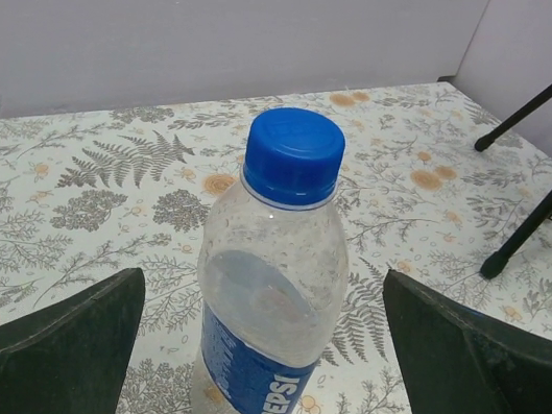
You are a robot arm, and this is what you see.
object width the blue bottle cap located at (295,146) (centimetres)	3
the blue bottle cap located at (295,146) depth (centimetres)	12
